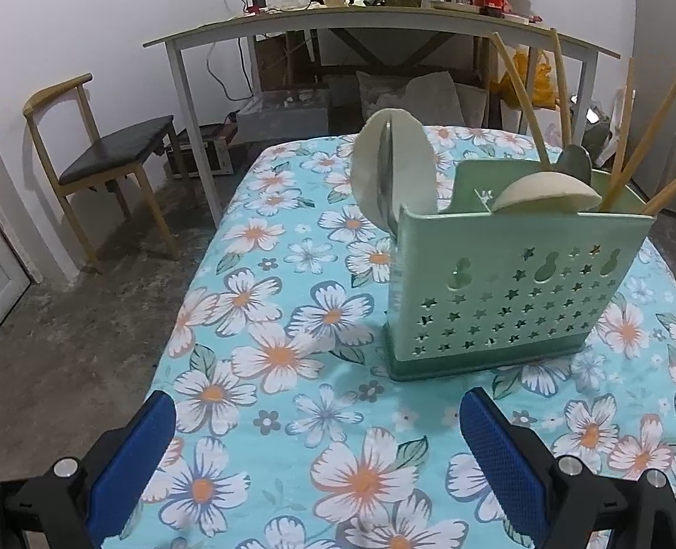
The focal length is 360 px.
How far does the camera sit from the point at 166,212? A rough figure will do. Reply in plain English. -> Estimated at 140 cm.
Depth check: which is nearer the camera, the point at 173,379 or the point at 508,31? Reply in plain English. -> The point at 173,379 is closer to the camera.
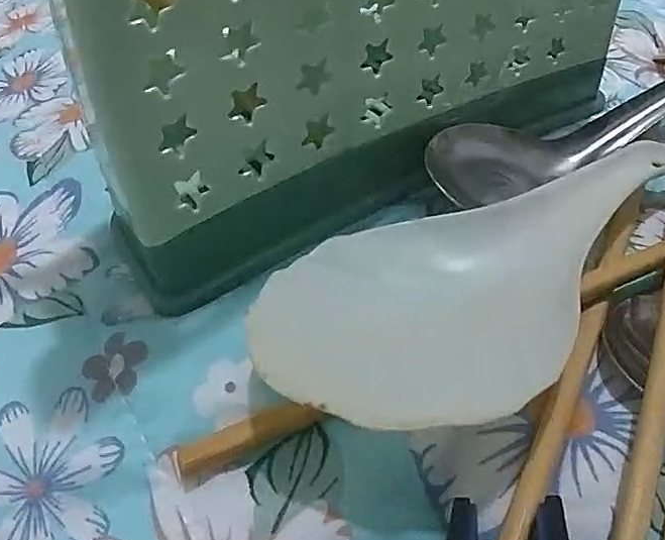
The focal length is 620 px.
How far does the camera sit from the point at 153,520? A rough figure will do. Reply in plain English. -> Estimated at 13 cm.
